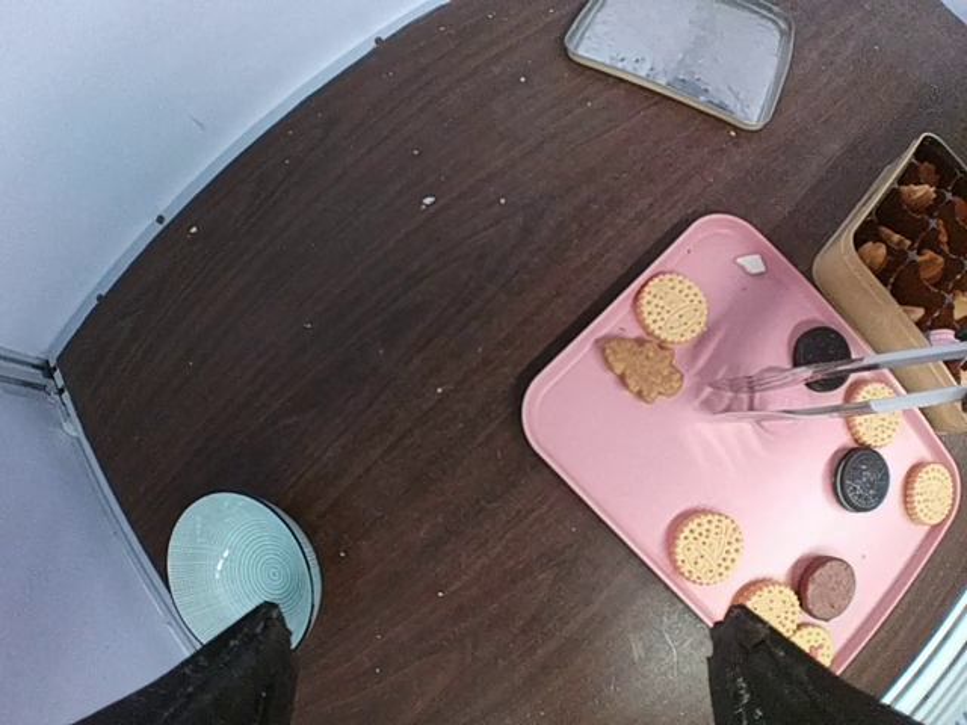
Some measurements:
To be in the horizontal centre of the wrist-camera image, the round cookie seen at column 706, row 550 would need to be nudged to the left.
Looking at the gripper, you'd find the pink tray seen at column 645, row 464 off to the right in this shot.
